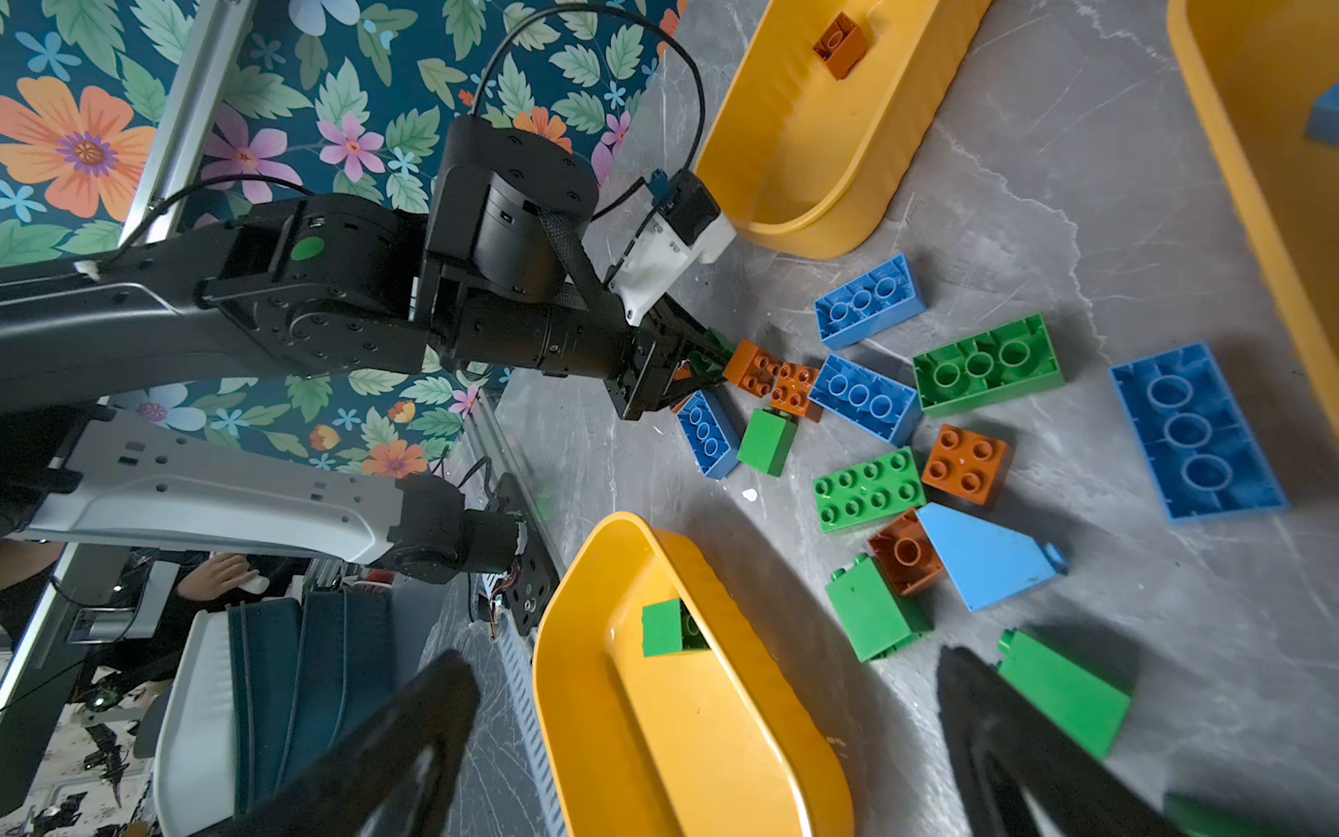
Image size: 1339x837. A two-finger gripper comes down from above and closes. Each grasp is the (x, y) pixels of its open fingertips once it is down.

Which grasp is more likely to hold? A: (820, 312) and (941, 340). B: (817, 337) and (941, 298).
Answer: B

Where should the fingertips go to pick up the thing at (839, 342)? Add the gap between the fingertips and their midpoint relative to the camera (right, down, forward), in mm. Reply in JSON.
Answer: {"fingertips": [[815, 331], [941, 287]], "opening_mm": 84, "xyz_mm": [116, -58, 312]}

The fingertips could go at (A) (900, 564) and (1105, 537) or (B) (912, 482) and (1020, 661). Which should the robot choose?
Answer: B

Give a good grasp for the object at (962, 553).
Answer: [[974, 630], [1008, 505]]

